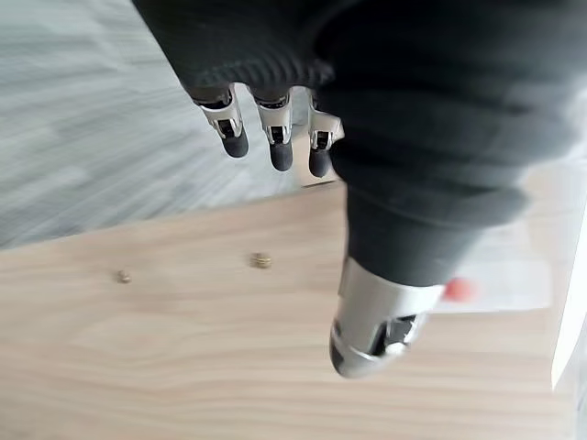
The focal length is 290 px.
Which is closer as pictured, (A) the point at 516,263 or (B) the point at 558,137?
(B) the point at 558,137

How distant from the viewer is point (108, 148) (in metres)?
0.879

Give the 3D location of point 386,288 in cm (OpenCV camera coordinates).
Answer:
(2.0, 1.2, 6.7)

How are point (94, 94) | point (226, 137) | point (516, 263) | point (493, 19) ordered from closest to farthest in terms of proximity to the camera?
point (493, 19) < point (516, 263) < point (226, 137) < point (94, 94)

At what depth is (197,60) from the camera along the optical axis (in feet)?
0.246

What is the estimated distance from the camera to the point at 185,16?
0.203 ft

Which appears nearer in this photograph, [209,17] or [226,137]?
[209,17]

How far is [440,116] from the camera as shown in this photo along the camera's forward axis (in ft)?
0.157

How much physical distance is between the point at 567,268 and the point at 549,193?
3.7 cm

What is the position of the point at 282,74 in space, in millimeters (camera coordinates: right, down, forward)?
(-5, -41, 73)

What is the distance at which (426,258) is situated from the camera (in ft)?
0.205

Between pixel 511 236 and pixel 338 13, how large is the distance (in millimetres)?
134

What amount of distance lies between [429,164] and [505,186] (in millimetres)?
15

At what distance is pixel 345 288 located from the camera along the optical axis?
0.076 m

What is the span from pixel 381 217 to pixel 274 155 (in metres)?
0.158

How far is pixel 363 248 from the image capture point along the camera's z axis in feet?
0.219

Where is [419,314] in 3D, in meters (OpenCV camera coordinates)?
(0.030, 0.020, 0.072)

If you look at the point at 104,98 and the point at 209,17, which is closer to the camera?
the point at 209,17

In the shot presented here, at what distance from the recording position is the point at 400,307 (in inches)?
2.73

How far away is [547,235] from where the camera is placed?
0.422 feet

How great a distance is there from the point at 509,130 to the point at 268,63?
5.3 centimetres

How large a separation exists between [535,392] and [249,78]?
211mm

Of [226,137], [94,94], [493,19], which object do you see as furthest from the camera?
[94,94]
